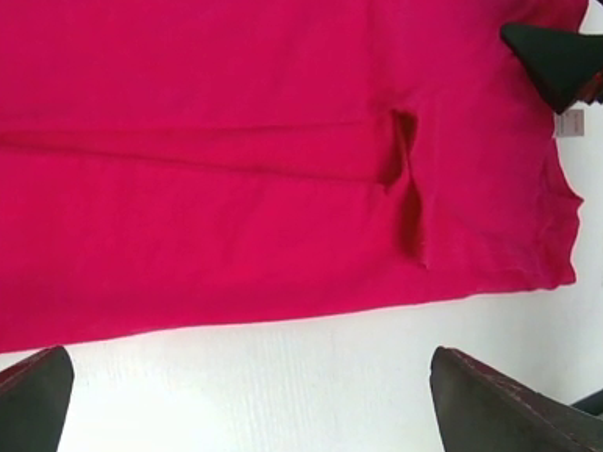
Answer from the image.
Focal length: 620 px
1. From the camera's point of view, is pixel (399, 379) more than 22 cm away? Reply YES or NO.
YES
2. Please report the distance between the lens and pixel (533, 426). (Unit: cm)
9 cm
3. Please tell me the depth of pixel (595, 443) as seen from the camera. (Unit: cm)
9 cm
4. How much distance separates the camera from pixel (311, 104)? (Unit: cm)
41 cm
5. If I'm looking through this camera, how far away is pixel (517, 46)? (Unit: cm)
53 cm
